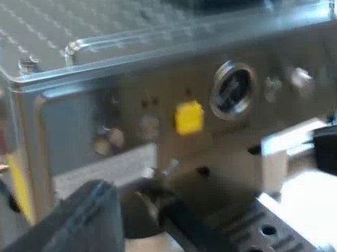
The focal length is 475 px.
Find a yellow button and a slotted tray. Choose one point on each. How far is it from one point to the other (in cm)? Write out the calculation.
Yellow button: pixel (189, 117), depth: about 33.1 cm
Slotted tray: pixel (284, 238), depth: about 54.9 cm
Gap across the image: about 17.0 cm
Depth gap = 54.9 - 33.1 = 21.8 cm
Distance = sqrt(gap across the image^2 + depth gap^2) = sqrt(17.0^2 + 21.8^2) = 27.6 cm
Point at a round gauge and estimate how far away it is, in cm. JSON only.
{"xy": [233, 90], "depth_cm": 35.8}
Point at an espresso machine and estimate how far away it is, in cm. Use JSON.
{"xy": [96, 30], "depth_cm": 32.9}
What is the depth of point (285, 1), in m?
0.433
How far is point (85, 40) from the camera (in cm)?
29.2
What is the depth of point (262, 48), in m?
0.363
